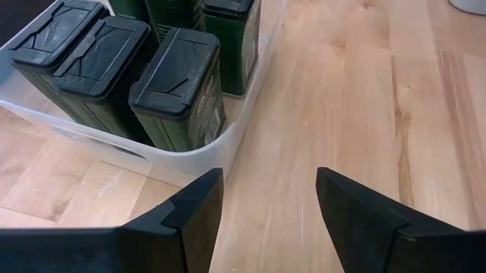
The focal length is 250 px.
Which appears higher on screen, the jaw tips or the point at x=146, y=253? The jaw tips are higher in the photo.
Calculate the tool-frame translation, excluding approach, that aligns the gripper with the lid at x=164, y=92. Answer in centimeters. Go 4.8 centimeters to the left and 3.7 centimeters up.
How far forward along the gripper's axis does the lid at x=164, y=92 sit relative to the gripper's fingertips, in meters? Roughly 0.020 meters ahead of the tips.
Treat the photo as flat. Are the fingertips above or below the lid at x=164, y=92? In the photo, the fingertips are below the lid at x=164, y=92.
